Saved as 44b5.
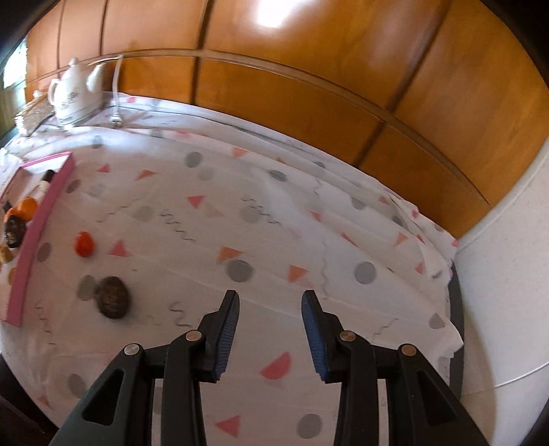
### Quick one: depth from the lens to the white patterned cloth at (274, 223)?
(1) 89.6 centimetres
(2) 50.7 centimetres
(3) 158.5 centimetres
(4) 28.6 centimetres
(4)

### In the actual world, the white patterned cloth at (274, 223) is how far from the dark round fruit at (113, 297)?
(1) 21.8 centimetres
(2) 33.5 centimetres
(1)

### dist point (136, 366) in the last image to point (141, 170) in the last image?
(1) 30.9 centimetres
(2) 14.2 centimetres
(1)

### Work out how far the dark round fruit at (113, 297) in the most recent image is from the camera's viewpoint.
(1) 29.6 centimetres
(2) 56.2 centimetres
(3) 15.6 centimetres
(3)

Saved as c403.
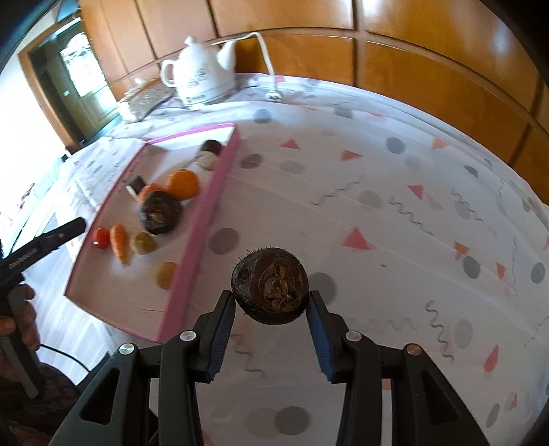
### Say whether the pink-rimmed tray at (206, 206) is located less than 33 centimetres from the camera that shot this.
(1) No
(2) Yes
(2)

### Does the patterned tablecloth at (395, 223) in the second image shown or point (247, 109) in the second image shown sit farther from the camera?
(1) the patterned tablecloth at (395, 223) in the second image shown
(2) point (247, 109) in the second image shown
(2)

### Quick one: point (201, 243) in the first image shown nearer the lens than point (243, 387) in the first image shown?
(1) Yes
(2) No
(2)

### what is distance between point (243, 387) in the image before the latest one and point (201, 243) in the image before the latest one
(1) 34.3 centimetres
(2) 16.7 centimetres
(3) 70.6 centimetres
(2)

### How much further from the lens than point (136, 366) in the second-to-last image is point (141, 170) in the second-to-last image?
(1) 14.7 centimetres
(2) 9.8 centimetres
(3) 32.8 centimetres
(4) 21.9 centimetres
(4)

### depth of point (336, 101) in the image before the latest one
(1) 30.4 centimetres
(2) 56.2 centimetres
(1)

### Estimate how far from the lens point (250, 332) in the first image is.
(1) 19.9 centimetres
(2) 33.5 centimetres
(1)

